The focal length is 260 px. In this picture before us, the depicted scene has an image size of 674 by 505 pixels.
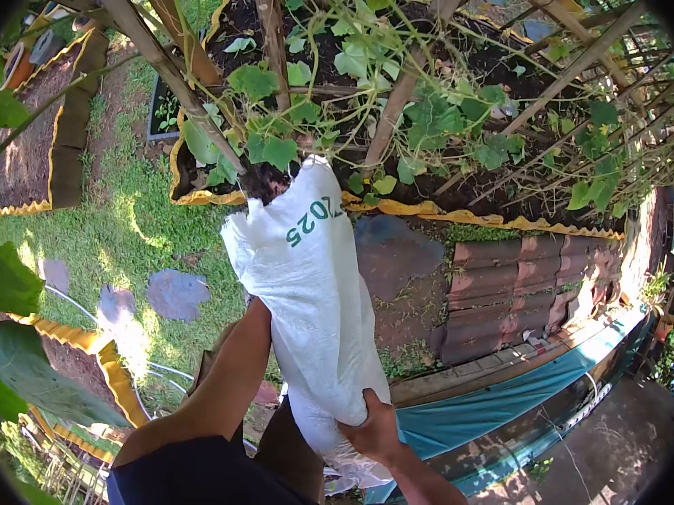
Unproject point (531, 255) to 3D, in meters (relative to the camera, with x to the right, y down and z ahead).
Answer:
(1.033, 0.020, 1.084)

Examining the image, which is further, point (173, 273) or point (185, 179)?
point (173, 273)

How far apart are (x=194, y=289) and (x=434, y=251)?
1.053 metres

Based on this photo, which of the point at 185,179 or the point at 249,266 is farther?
the point at 185,179

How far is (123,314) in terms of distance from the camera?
1001 millimetres

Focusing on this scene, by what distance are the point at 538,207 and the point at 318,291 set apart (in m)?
1.131

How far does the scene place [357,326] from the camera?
42.9cm

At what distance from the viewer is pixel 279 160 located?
0.420 metres

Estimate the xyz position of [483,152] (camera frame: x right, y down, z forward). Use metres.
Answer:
(0.289, -0.195, 0.422)

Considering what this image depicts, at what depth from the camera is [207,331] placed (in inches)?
41.52

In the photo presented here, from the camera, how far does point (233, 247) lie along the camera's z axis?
498 millimetres

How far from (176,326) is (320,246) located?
98.9 cm

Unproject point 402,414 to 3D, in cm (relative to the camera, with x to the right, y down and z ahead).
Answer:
(27.2, 66.9, 89.0)

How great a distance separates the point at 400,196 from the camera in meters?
0.820

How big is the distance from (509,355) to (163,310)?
179.9 cm

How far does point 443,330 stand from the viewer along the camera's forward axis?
1.162 m

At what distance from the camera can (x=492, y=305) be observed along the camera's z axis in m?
1.145

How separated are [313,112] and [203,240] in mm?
796

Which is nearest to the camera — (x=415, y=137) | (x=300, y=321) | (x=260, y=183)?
(x=300, y=321)

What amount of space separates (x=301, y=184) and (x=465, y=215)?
0.567 meters

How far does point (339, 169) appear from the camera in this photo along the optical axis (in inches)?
29.71

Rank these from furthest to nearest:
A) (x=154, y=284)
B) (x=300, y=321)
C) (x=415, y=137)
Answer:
(x=154, y=284) > (x=415, y=137) > (x=300, y=321)

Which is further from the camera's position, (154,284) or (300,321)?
(154,284)
